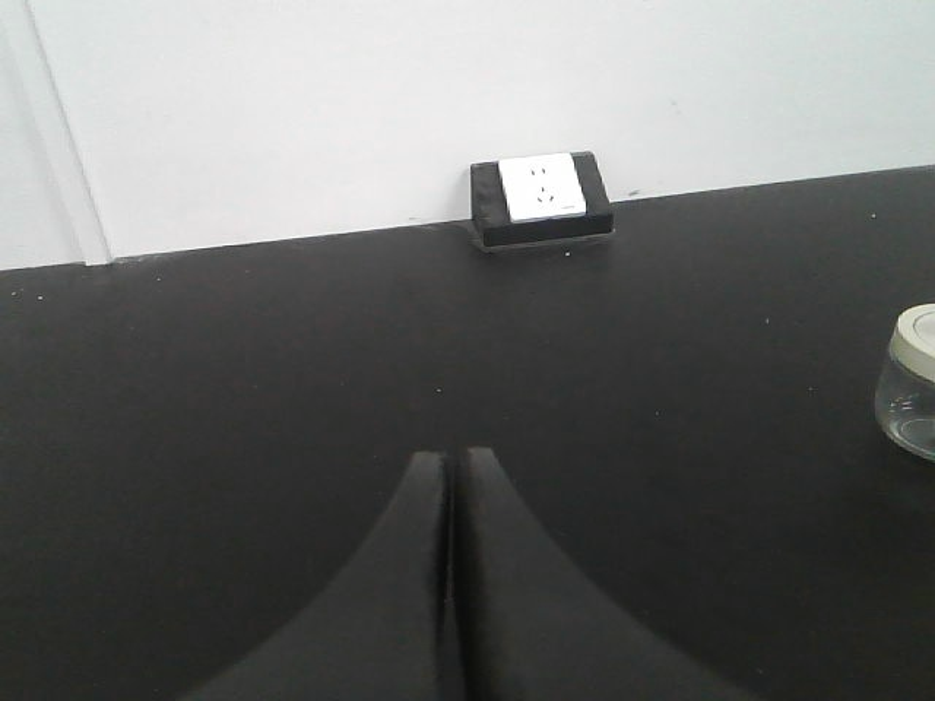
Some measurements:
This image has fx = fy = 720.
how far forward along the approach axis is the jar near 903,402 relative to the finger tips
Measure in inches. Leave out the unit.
11.7

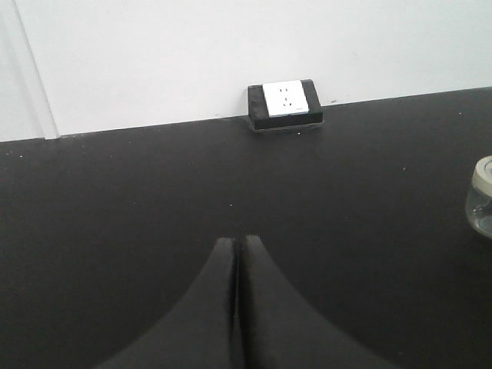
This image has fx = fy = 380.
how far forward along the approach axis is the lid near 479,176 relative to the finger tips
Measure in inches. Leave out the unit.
11.6

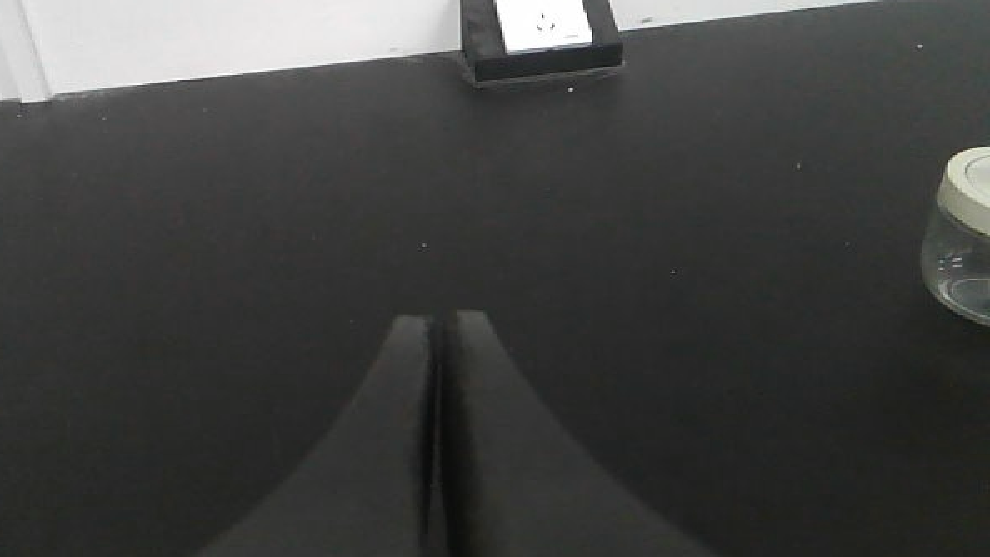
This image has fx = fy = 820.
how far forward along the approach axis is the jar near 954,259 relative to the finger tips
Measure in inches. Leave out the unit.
11.7

